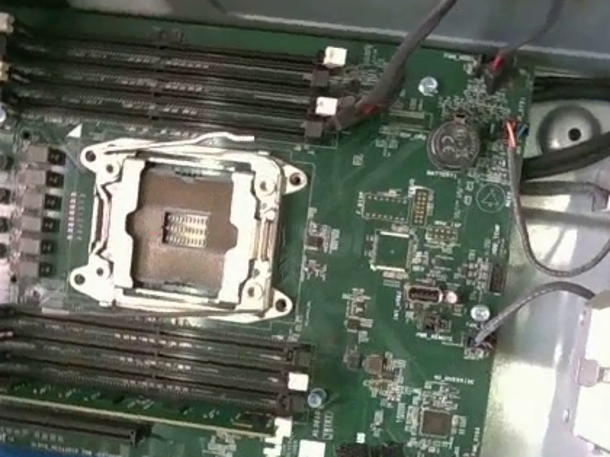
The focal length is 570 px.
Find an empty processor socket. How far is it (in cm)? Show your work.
Pixel: (182, 224)
Endpoints: (93, 213), (276, 234)
Span in pixels = √((276 − 93)² + (234 − 213)²) = 184 px
Actual span ≈ 8.4 cm
Distance = focal length × actual span ÷ span in pixels = 570 × 8.4 ÷ 184 = 26.0 cm
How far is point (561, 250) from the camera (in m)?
0.26
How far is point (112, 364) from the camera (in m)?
0.26
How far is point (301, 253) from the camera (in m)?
0.26
